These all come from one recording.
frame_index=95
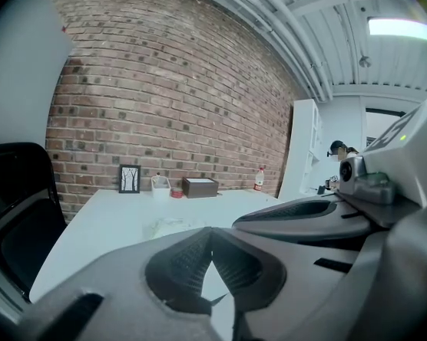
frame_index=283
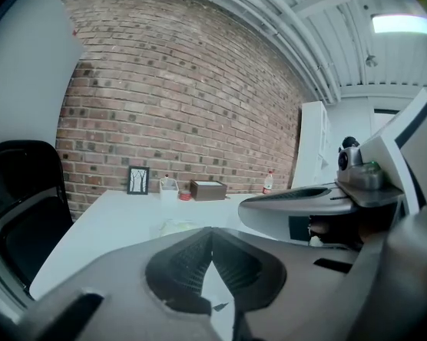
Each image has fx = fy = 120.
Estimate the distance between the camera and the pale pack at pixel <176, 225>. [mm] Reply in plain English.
The pale pack at pixel <176, 225> sits about 287 millimetres away.

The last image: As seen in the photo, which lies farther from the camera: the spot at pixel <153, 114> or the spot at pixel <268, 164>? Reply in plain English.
The more distant is the spot at pixel <268, 164>.

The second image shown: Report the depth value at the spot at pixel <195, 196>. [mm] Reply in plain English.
Close to 653 millimetres.

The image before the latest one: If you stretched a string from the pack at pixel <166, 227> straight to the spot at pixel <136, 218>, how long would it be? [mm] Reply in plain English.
The distance is about 185 millimetres.

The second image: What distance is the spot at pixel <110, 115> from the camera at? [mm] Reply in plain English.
Approximately 449 millimetres.

